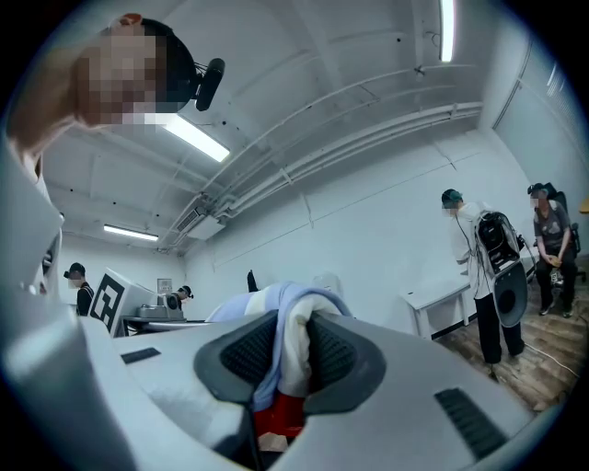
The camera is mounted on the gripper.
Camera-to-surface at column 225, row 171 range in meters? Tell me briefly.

2.17 m from the camera.

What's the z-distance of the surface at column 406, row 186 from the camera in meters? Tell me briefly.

Approximately 1.49 m.

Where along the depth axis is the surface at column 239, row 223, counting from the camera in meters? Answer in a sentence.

The depth is 2.72 m.

